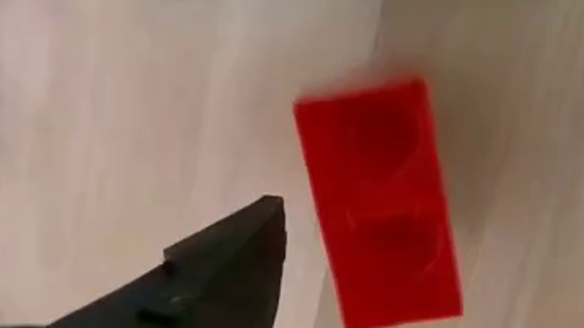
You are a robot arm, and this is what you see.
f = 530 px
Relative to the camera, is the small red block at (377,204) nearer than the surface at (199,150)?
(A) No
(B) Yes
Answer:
(B)
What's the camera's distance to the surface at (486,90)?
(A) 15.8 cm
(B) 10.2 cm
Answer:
(A)
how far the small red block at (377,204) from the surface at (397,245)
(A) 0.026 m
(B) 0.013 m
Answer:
(B)
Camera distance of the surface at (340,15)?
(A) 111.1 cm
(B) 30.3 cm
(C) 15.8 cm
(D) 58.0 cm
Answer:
(C)
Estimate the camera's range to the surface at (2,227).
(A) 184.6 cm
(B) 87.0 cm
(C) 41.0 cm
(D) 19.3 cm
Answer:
(D)
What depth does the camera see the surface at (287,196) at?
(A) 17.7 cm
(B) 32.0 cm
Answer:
(A)
